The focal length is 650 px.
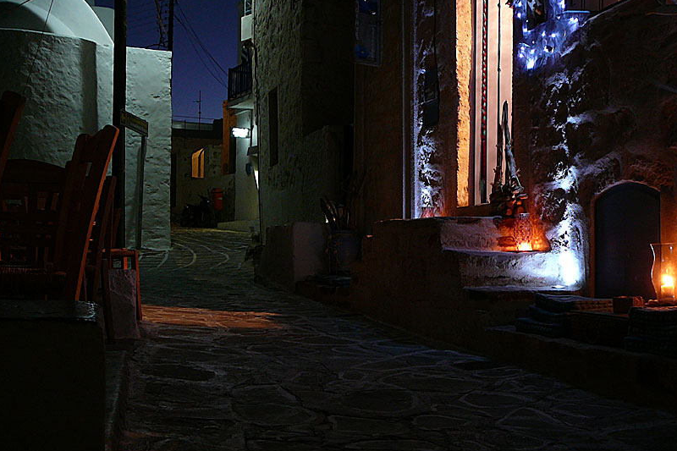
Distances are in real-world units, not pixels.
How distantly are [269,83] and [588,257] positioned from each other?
410 inches

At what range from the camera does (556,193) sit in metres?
5.02

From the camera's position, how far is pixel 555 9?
501 cm

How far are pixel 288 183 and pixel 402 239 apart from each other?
679 cm

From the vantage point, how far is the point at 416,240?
547 centimetres

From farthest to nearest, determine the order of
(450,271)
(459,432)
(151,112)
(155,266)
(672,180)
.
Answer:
(151,112), (155,266), (450,271), (672,180), (459,432)

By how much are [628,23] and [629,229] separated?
4.46 ft

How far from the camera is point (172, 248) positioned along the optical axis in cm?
1538

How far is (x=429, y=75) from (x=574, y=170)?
2.55 m

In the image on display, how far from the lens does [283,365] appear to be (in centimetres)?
400

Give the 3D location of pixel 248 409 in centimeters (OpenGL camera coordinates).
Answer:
(-41, -84, -296)

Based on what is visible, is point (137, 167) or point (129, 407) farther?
point (137, 167)

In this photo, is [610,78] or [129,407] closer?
[129,407]

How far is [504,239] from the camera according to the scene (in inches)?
210

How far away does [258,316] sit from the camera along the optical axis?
635 cm

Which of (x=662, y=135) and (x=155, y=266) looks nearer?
(x=662, y=135)

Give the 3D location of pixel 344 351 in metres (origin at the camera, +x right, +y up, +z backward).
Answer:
(0.04, -0.89, -4.58)

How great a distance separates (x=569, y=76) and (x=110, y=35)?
552 inches

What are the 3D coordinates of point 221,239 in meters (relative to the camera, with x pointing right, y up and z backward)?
(-3.21, -0.37, -17.79)

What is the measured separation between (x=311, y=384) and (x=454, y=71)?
13.1ft

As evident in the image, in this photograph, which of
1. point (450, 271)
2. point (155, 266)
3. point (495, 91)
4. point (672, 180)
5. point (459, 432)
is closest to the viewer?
point (459, 432)

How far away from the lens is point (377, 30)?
7.99 metres

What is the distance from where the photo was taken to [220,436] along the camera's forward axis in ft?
8.38
